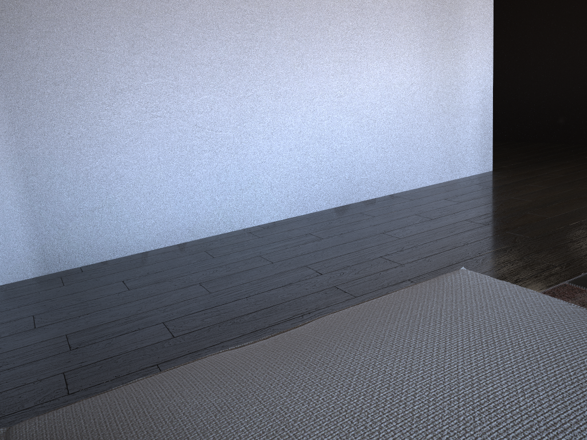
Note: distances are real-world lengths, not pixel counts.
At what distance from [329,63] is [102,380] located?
7.86 ft

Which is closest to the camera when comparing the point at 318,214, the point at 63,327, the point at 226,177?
the point at 63,327

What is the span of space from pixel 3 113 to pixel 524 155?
13.8 feet

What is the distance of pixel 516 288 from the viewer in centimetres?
108

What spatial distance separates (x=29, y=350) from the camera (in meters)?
1.81

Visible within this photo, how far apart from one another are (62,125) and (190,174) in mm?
711

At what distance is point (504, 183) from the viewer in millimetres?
3688

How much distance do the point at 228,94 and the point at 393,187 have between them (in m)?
1.41

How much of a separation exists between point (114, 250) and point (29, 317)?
2.39ft

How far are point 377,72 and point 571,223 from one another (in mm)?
1562

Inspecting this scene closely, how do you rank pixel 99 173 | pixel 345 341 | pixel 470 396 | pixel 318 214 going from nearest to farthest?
pixel 470 396 < pixel 345 341 < pixel 99 173 < pixel 318 214

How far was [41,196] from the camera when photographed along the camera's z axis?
8.40 feet

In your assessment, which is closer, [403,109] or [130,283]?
[130,283]

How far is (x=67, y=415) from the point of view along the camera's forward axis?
79cm

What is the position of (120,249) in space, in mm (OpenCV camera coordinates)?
(-952, 144, 2800)

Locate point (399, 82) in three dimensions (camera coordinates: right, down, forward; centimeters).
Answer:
(74, -98, 354)

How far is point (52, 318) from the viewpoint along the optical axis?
6.80 ft

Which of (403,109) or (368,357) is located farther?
(403,109)

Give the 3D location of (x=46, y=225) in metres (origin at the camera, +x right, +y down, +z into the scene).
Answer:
(-1.26, 0.01, 2.59)

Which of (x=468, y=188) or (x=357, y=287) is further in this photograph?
(x=468, y=188)

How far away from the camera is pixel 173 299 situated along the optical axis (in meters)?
2.15

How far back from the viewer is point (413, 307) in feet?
3.22

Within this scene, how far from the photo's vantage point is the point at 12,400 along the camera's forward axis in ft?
4.94
